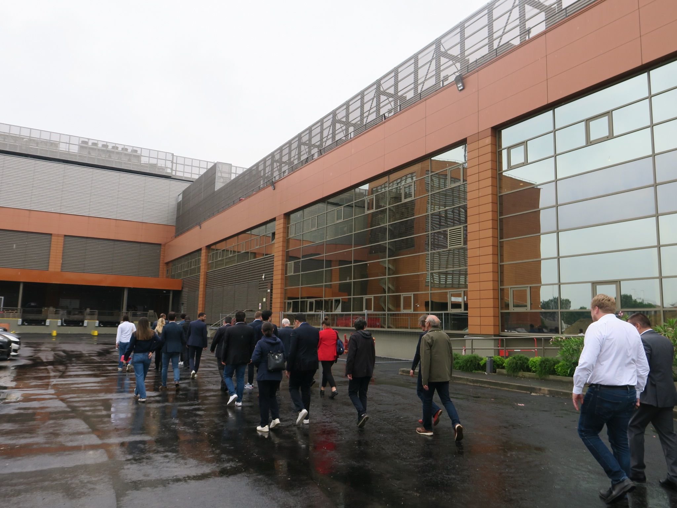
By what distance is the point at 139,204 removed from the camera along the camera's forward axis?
55094mm

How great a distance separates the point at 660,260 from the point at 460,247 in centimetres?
712

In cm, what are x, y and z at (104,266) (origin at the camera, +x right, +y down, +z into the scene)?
(-2417, 125, 5250)

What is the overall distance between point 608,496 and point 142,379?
8564 millimetres

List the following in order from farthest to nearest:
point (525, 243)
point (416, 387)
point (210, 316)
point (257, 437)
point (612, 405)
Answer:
point (210, 316), point (525, 243), point (416, 387), point (257, 437), point (612, 405)

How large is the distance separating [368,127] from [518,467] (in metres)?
21.4

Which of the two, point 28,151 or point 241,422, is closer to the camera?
point 241,422

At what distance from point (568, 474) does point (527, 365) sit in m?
9.10

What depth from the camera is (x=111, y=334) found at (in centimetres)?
4434

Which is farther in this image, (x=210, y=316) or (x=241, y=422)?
(x=210, y=316)

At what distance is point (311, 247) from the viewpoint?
97.8 feet

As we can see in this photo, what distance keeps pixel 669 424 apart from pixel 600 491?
113 centimetres

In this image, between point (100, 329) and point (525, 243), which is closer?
point (525, 243)

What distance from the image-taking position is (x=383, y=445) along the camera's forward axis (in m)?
6.92

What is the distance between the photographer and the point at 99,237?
52.4 metres

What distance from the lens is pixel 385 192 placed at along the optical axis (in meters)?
24.0

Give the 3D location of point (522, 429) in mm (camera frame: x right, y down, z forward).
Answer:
(2919, 2793, 8086)

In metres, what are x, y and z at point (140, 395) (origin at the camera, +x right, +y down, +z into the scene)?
(-3.96, 2.83, 10.21)

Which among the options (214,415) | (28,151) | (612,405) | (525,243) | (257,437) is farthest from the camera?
(28,151)

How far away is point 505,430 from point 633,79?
38.0 ft

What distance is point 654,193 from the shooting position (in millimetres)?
13773

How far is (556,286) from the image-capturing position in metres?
15.9

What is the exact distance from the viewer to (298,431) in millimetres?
7785
